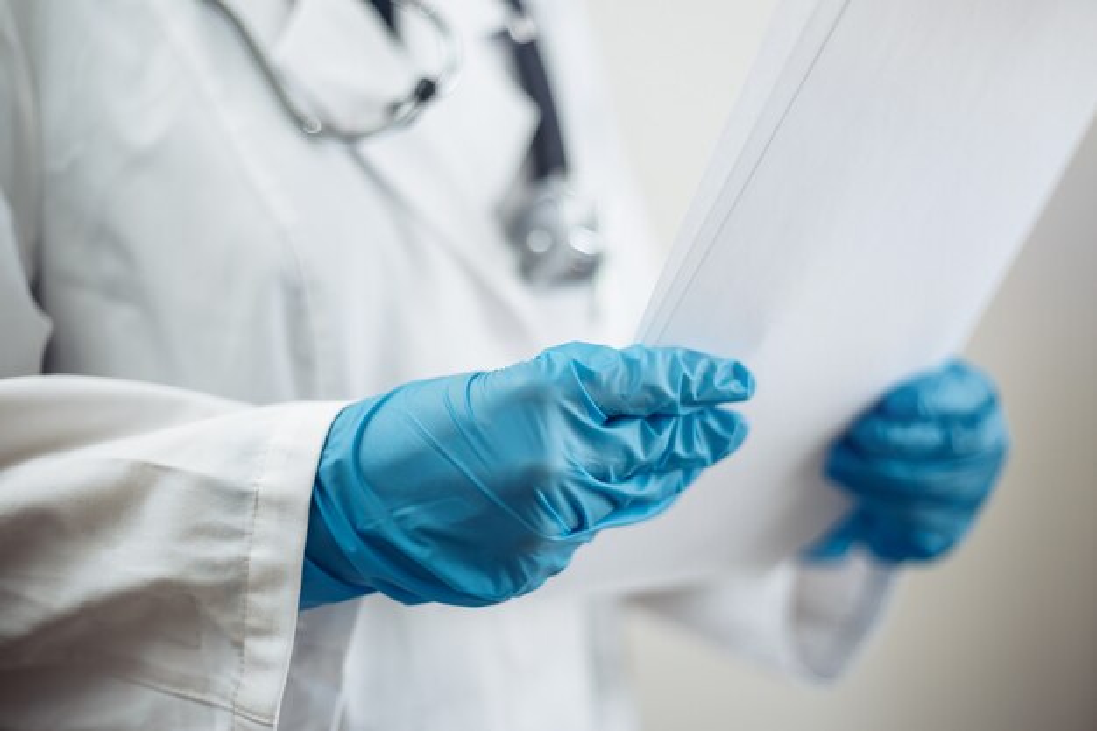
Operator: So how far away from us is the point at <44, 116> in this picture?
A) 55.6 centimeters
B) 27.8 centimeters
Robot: A
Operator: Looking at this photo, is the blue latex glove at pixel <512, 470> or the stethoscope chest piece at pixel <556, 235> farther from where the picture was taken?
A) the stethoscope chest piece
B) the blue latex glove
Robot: A
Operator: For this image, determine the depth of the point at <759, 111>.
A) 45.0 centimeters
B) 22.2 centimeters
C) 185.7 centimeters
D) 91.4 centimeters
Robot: A
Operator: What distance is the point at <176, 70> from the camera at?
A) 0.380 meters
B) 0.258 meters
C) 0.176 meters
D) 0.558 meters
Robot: D
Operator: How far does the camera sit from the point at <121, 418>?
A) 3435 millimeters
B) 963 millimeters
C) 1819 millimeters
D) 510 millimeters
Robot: D
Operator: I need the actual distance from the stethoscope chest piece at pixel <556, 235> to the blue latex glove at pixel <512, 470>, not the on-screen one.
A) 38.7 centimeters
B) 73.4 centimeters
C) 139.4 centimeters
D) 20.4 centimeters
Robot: D
